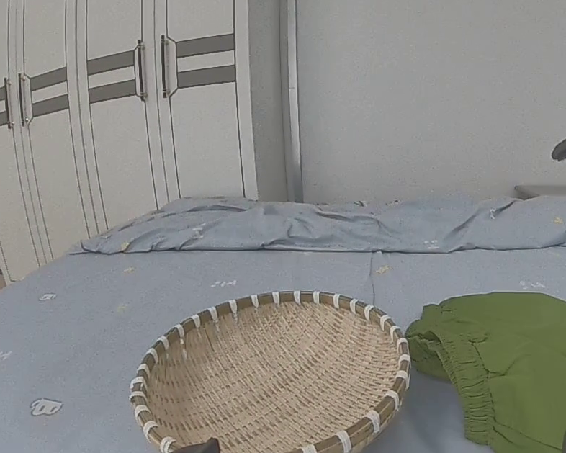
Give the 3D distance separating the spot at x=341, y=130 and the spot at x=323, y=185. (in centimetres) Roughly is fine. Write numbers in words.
thirty centimetres
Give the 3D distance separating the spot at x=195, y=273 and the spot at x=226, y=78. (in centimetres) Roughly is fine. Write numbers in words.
eighty-seven centimetres
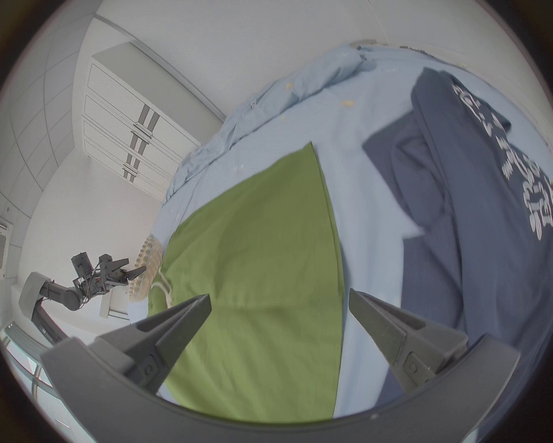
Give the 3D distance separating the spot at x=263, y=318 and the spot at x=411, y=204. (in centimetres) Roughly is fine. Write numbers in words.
twenty centimetres
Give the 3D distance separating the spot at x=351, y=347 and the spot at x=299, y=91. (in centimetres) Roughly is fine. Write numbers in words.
sixty-one centimetres
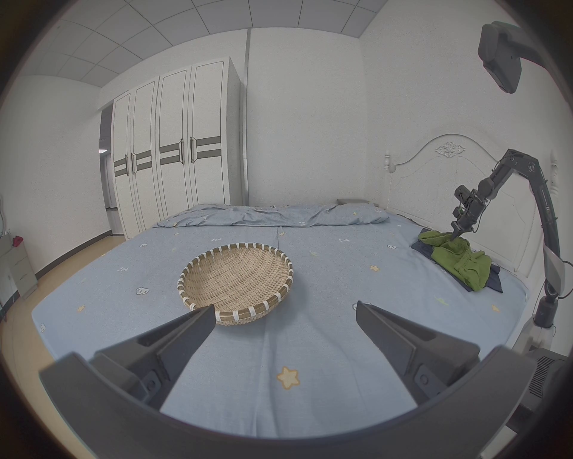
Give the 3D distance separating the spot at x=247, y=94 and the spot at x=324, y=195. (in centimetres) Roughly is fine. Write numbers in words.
one hundred fifty-eight centimetres
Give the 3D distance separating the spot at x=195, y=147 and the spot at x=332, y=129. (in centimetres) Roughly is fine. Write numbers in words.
one hundred fifty-four centimetres
